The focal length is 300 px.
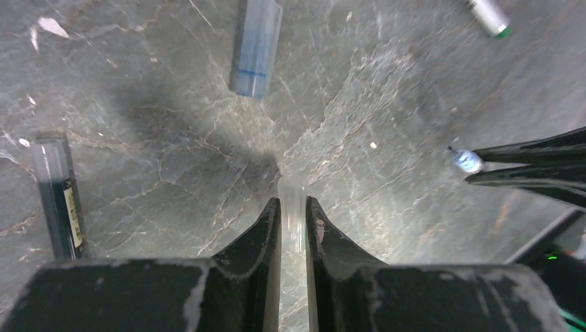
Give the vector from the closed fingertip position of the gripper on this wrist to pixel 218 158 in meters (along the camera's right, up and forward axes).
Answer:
(-0.036, 0.023, -0.007)

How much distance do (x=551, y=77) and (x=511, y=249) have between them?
18.7cm

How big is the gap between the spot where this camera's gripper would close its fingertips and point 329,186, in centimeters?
3.8

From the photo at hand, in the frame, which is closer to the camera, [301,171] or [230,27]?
[230,27]

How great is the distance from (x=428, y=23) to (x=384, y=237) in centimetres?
14.4

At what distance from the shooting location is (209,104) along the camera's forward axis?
132 millimetres

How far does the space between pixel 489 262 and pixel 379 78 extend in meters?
0.263

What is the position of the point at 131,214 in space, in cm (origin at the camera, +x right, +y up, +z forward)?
(-7.4, -2.1, 13.3)

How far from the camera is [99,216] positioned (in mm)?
127

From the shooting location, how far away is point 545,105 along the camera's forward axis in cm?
26.2

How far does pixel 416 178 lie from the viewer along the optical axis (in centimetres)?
21.4

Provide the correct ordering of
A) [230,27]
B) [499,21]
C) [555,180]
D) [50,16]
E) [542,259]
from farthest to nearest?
1. [542,259]
2. [499,21]
3. [555,180]
4. [230,27]
5. [50,16]

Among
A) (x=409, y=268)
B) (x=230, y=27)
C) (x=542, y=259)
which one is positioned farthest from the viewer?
(x=542, y=259)

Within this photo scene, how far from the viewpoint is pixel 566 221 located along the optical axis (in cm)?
37.0

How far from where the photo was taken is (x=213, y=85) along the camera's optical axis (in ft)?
0.428

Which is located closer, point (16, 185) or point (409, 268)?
point (409, 268)

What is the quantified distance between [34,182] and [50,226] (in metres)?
0.018

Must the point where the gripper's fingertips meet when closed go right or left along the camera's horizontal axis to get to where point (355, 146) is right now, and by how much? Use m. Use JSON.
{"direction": "right", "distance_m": 0.036}

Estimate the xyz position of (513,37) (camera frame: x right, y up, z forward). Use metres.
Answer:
(0.155, 0.093, 0.212)

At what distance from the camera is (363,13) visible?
0.499 feet

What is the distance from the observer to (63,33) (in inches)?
4.03

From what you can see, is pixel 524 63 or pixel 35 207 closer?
pixel 35 207

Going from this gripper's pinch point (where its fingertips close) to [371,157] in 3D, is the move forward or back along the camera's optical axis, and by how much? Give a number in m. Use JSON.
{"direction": "forward", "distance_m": 0.038}

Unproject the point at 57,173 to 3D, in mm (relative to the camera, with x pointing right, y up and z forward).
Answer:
(-89, -3, 110)

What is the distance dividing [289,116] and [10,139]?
11.0 centimetres

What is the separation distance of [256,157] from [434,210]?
0.161 meters

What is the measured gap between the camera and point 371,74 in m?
0.166
